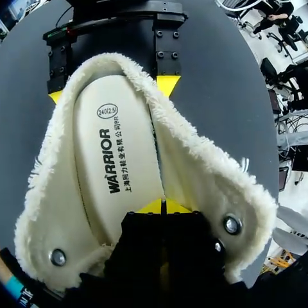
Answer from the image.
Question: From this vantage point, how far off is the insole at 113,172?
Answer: 3.7 inches

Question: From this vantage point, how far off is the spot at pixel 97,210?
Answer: 3.6 inches

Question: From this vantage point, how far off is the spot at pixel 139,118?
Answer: 3.8 inches

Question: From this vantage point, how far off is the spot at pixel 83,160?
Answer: 3.6 inches

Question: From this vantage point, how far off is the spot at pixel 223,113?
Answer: 5.4 inches

